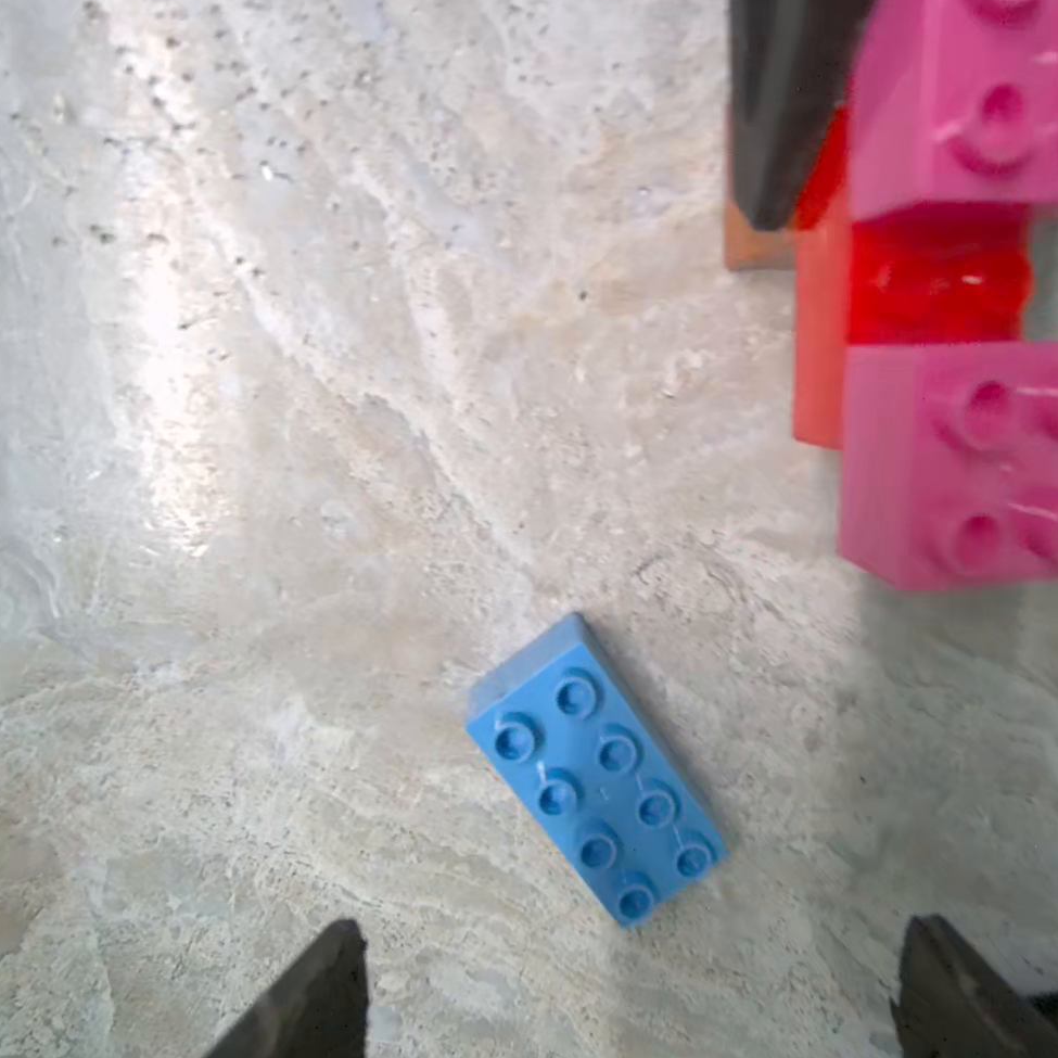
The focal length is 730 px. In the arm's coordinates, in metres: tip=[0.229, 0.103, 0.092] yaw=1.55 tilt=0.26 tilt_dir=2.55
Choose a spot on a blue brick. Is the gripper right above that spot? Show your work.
Blue brick: at (597, 772)
Where the gripper would land: (580, 713)
Offset right in the image ≈ 0.003 m
Offset up in the image ≈ -0.014 m
Image right, in the arm's axes = (cos(yaw), sin(yaw)) = (cos(1.55), sin(1.55)) = (0.021, 1.000)
Image up, in the arm's axes = (-sin(yaw), cos(yaw)) = (-1.000, 0.021)
Move = offset right · image right + offset up · image up = 0.003 · (0.021, 1.000) + (-0.014) · (-1.000, 0.021) = (0.014, 0.003) m
Target = tip + move = (0.229, 0.103) + (0.014, 0.003) = (0.243, 0.106) m
Distance to move = √(0.014² + 0.003²) = 0.014 m
Lined up (within 0.02 m)? 0.014 < 0.02, so yes
